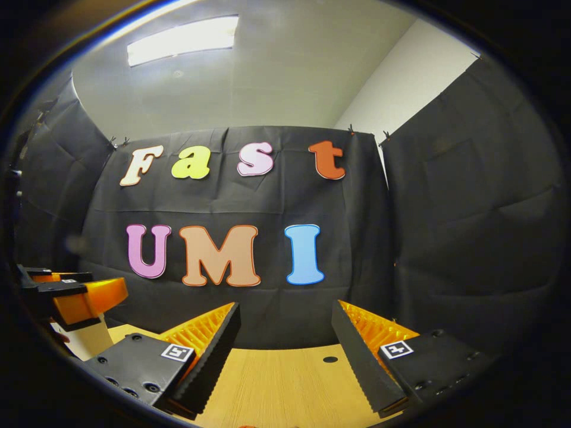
In terms of distance to the camera, between the spot at (181, 125) and the spot at (254, 343) the larger belongs to the spot at (181, 125).
Of the spot at (276, 89) and the spot at (248, 362), the lower depth value goes to the spot at (248, 362).
The camera's distance to the spot at (298, 261) comes out to 0.79 meters.
Looking through the camera, the spot at (251, 266) is about 0.78 meters away.
From the spot at (251, 266) to the spot at (248, 362) it is 0.46 meters.
